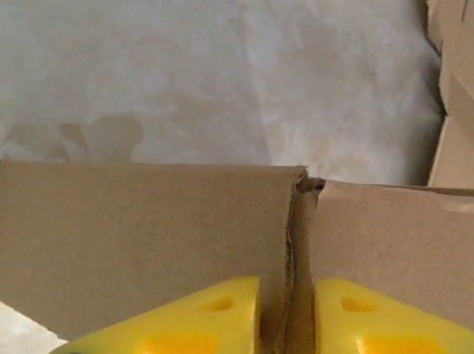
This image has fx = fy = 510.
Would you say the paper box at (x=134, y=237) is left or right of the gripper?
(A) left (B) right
(A) left
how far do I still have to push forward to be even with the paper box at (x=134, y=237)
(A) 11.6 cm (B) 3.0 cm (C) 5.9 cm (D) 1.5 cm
(B) 3.0 cm
